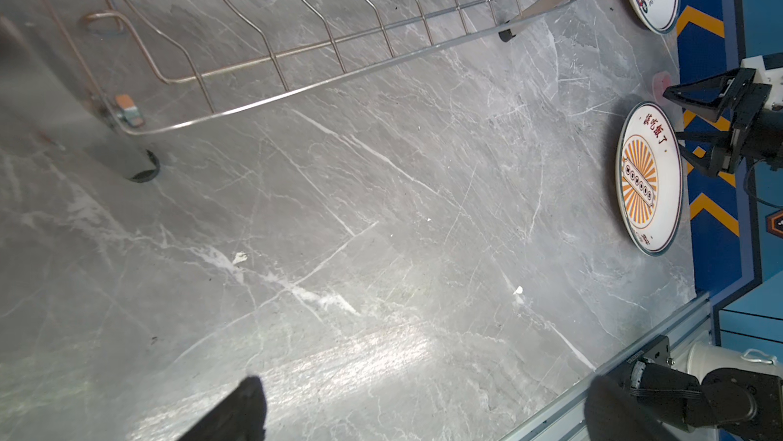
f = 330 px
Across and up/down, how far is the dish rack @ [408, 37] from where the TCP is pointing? left 1.2 cm, up 8.3 cm
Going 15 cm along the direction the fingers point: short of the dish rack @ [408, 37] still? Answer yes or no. yes
